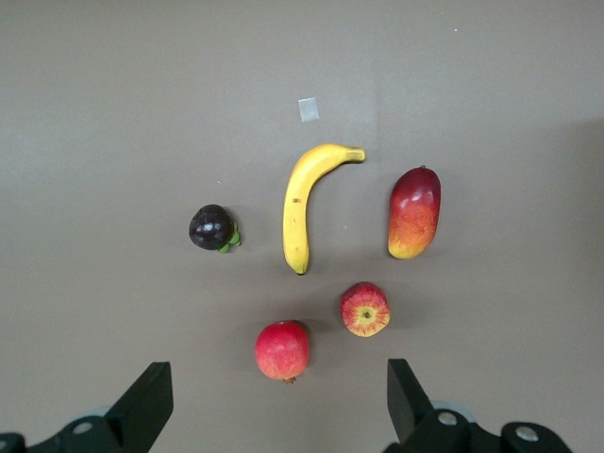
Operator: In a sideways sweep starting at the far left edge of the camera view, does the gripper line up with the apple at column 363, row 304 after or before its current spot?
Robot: after
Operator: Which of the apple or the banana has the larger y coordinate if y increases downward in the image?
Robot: the apple
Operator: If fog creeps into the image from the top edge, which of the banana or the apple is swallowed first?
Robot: the banana
